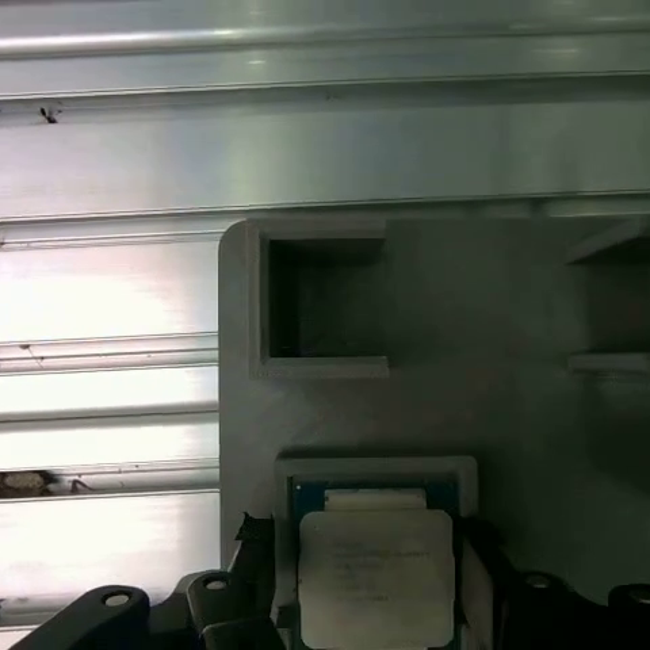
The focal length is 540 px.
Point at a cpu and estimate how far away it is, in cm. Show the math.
Pixel: (377, 574)
Edges: (298, 568), (455, 568)
Span in pixels = 455 - 298 = 157 px
Real span: about 4.3 cm
Depth = focal length * real span / span in pixels = 540 * 4.3 / 157 = 14.8 cm
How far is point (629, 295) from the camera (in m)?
0.165
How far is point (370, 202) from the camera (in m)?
0.172
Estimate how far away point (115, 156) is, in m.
0.171
